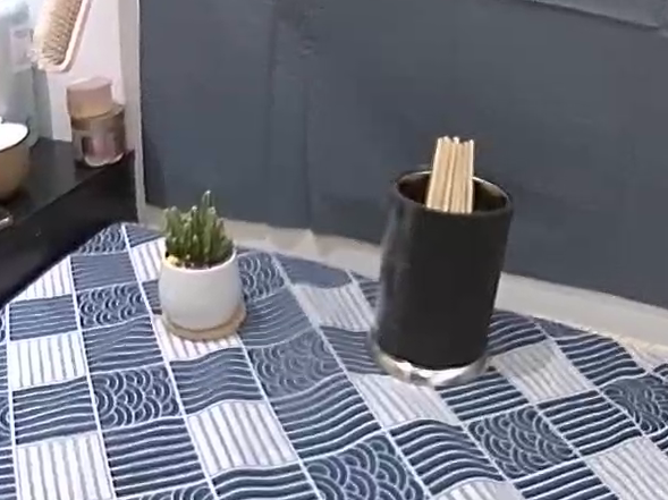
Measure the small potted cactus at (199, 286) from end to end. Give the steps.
True size ≈ 12.0 cm
Endpoints: (187, 208), (207, 337)
Size in pixels = √((207 - 187)² + (337 - 208)²) = 131 px
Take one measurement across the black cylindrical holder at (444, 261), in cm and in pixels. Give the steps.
True size ≈ 10.1 cm
Endpoints: (381, 268), (496, 289)
Size in pixels = √((496 - 381)² + (289 - 268)²) = 117 px
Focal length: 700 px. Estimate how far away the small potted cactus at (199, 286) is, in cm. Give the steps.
Distance = focal length × true size / size in pixels = 700 × 12.0 / 131 = 64.1 cm
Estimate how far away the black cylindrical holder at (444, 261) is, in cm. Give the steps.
Distance = focal length × true size / size in pixels = 700 × 10.1 / 117 = 60.4 cm
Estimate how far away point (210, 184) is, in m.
0.826
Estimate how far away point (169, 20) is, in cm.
72.5
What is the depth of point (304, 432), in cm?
55.0
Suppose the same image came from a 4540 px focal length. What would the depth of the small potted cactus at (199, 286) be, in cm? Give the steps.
Distance = focal length × true size / size in pixels = 4540 × 12.0 / 131 = 415.9 cm
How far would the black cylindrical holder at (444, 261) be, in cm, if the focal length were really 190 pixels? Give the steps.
Distance = focal length × true size / size in pixels = 190 × 10.1 / 117 = 16.4 cm
